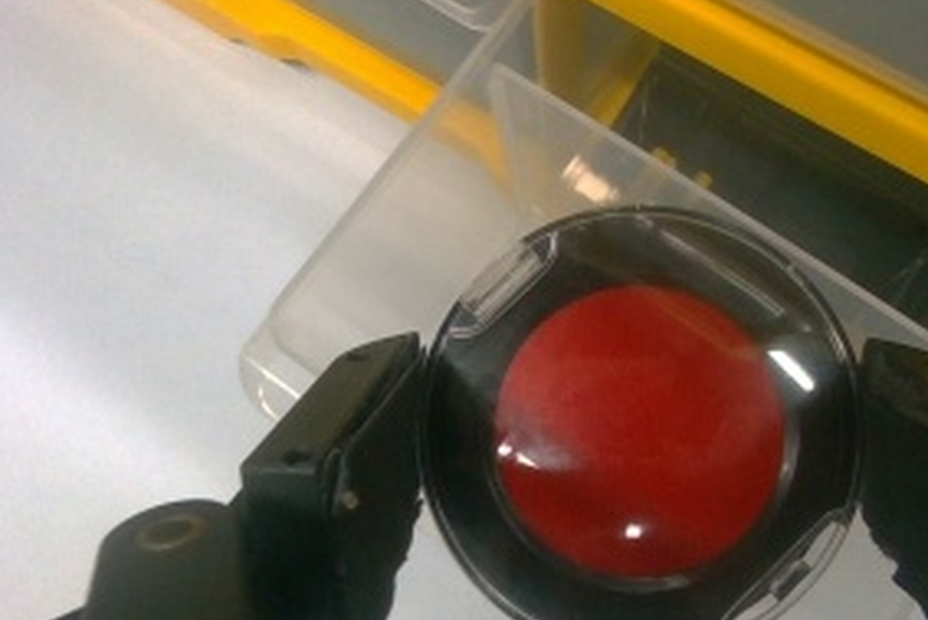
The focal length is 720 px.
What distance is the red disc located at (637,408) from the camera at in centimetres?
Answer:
Approximately 8.3 cm.
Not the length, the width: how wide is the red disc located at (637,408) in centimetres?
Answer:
Approximately 3.4 cm.
